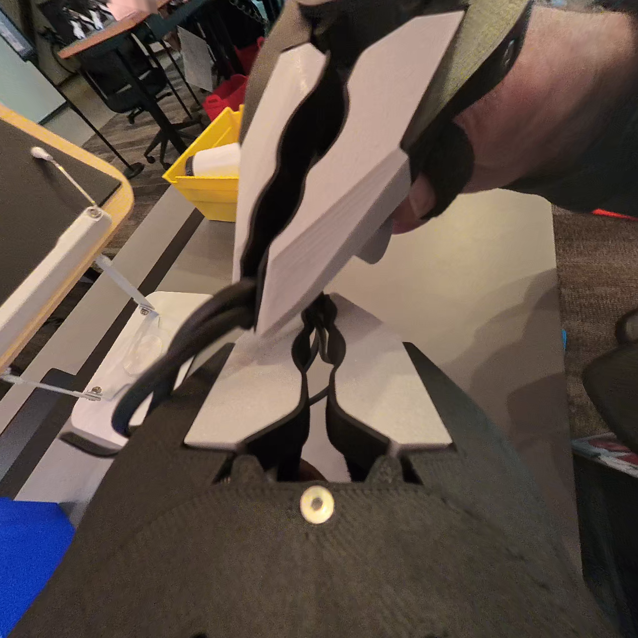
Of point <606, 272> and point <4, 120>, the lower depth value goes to point <4, 120>.
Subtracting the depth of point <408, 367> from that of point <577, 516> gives 12.9 cm.
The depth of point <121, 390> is 37.3 cm.
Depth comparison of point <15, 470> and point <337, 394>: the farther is point <15, 470>.
